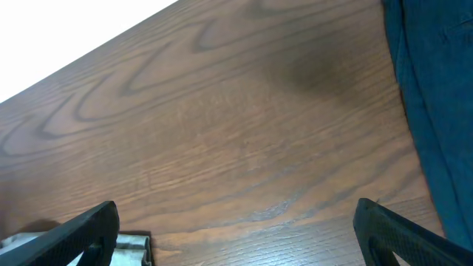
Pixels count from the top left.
Question: The navy garment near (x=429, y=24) — how far ahead of the fingertips along the approach axis?
Answer: 18.5 centimetres

Question: Compute the lateral displacement of the navy garment from the center of the fingertips.
Answer: 19.0 centimetres right

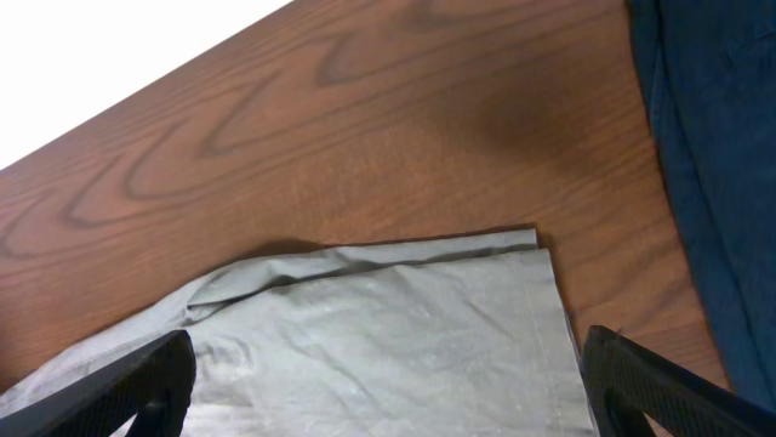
Question: The navy garment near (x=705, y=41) — how far ahead of the fingertips along the approach axis?
Answer: 18.6 centimetres

Question: Compute the lateral displacement of the navy garment from the center of the fingertips.
Answer: 19.1 centimetres right

